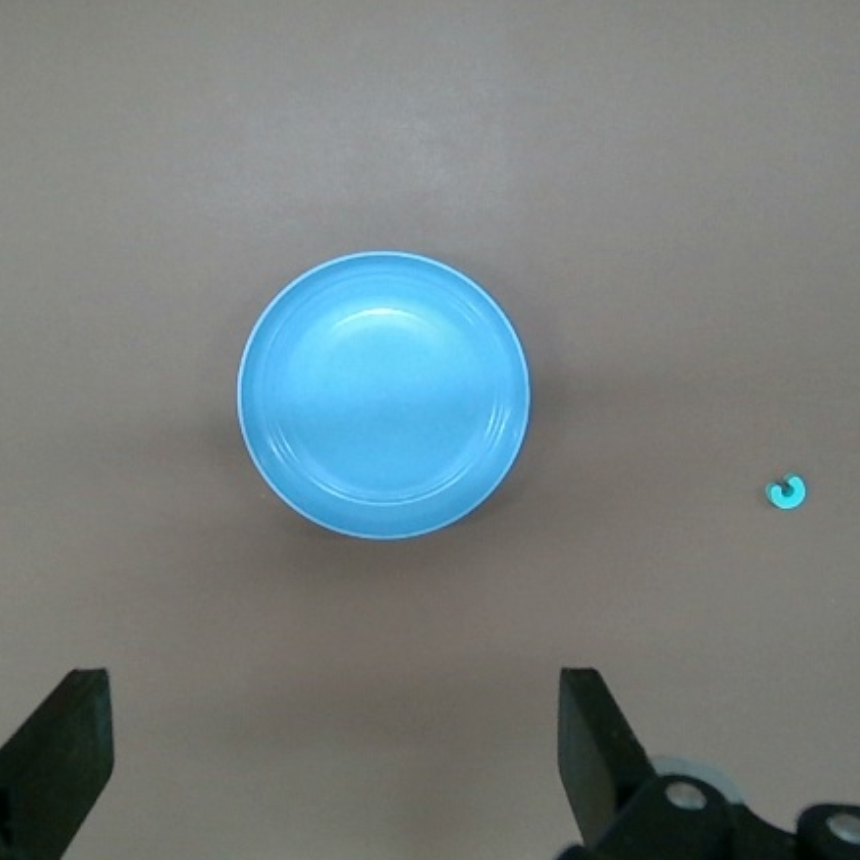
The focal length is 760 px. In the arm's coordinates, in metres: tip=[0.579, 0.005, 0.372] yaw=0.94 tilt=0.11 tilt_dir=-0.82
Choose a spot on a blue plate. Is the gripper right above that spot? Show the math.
Blue plate: pixel (383, 395)
Spot straight below the gripper: (381, 380)
Offset right in the image ≈ 0.003 m
Offset up in the image ≈ -0.010 m
Image right, in the arm's axes = (cos(yaw), sin(yaw)) = (cos(0.94), sin(0.94)) = (0.590, 0.808)
Image up, in the arm's axes = (-sin(yaw), cos(yaw)) = (-0.808, 0.590)
Move = offset right × image right + offset up × image up = 0.003 × (0.590, 0.808) + (-0.010) × (-0.808, 0.590) = (0.010, -0.003) m
Target = tip + move = (0.579, 0.005) + (0.010, -0.003) = (0.589, 0.002) m
Distance to move = √(0.010² + (-0.003)²) = 0.010 m
Lined up (within 0.02 m)? 0.010 < 0.02, so yes
